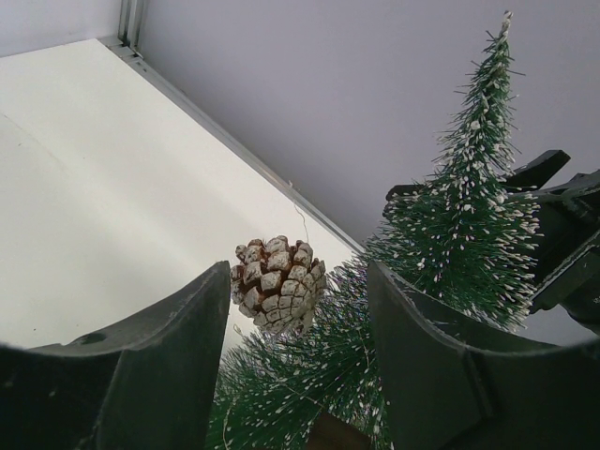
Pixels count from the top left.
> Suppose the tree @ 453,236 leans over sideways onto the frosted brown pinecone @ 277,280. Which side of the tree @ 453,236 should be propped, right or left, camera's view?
Left
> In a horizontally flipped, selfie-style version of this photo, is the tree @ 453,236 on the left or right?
Left
